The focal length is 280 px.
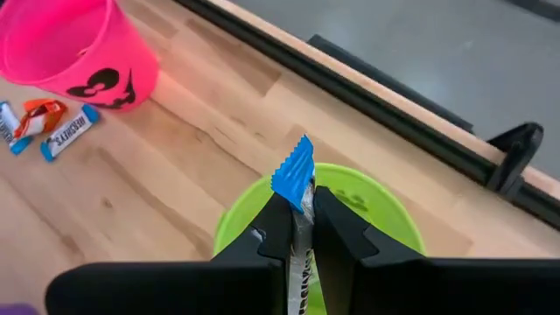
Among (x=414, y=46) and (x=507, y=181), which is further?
(x=414, y=46)

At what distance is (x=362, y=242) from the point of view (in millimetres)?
66

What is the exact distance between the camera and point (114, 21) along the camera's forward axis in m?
0.29

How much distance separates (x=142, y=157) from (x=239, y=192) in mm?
142

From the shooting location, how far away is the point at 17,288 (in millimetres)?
355

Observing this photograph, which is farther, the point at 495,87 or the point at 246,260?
the point at 495,87

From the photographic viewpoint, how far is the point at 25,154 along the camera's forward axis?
0.41 metres

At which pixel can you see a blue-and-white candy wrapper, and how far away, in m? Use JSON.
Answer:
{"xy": [66, 136], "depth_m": 0.387}

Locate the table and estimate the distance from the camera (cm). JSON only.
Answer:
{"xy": [175, 192], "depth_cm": 34.9}

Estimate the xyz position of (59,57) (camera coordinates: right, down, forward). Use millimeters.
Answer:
(-287, -129, 369)

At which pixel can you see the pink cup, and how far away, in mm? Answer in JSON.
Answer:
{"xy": [75, 44], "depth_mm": 380}

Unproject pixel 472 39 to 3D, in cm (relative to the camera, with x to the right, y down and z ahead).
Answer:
(80.9, -48.8, 118.2)

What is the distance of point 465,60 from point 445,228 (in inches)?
45.81

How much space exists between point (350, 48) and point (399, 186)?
1.11 meters

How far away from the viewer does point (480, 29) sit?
1188 mm

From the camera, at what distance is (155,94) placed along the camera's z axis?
1.280 ft

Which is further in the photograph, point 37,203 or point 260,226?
point 37,203

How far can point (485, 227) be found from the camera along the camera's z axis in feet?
0.92

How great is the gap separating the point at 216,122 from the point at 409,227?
0.26 metres

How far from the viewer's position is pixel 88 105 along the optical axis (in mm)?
395
